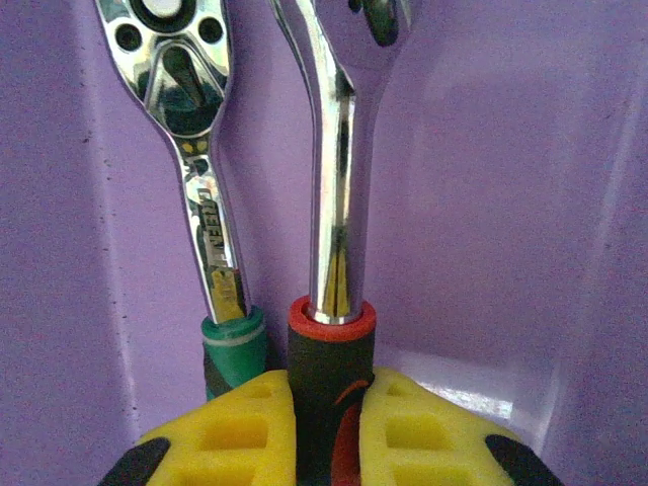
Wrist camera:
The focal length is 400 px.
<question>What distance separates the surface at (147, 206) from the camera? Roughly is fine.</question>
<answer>0.12 m.</answer>
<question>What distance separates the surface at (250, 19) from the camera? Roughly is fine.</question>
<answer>0.10 m.</answer>
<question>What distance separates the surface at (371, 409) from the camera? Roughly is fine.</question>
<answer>0.07 m.</answer>
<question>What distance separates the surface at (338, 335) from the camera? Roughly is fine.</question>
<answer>0.07 m.</answer>
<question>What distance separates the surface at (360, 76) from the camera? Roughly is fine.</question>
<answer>0.06 m.</answer>
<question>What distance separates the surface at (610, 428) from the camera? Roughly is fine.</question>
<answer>0.09 m.</answer>
